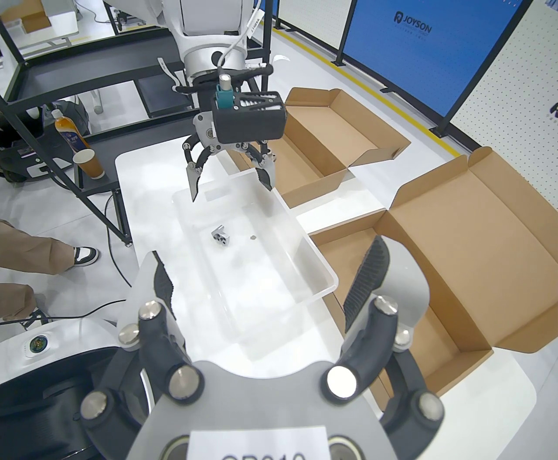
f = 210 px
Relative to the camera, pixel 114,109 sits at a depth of 1.61 metres.
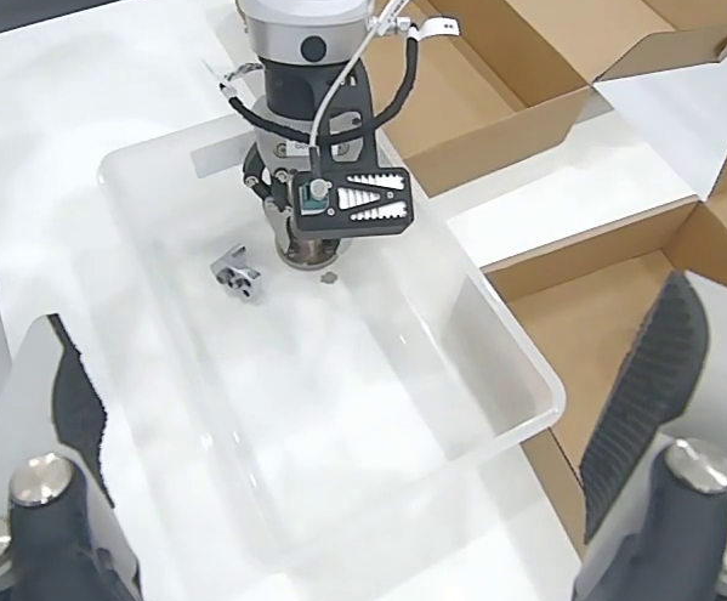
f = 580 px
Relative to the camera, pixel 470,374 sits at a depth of 0.43 metres.
